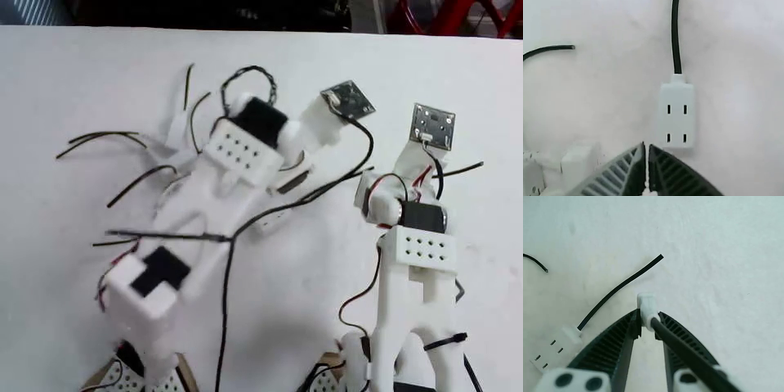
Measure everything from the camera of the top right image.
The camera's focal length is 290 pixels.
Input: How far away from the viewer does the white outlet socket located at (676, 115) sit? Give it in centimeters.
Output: 21.2cm
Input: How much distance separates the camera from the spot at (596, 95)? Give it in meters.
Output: 0.217m
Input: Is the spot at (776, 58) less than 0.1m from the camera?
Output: No
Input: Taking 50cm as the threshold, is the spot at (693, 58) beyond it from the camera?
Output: No
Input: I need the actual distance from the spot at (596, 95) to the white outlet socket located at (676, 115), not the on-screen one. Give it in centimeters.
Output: 6.2cm
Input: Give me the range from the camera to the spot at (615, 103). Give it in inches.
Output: 8.6in
